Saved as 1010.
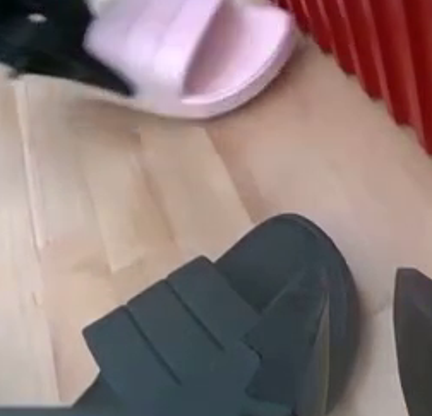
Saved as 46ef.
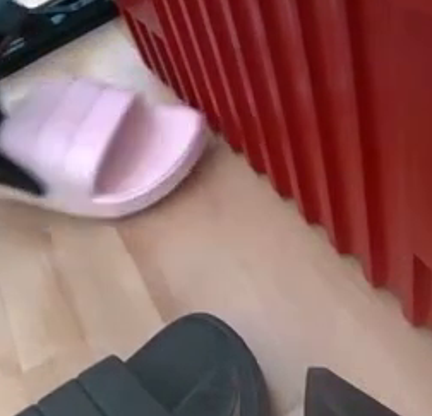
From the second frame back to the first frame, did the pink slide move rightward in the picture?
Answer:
Yes
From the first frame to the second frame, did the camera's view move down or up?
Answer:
Up
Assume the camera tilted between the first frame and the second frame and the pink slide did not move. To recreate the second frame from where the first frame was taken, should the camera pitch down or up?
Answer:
Up
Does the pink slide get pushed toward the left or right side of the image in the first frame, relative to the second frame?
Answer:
Right
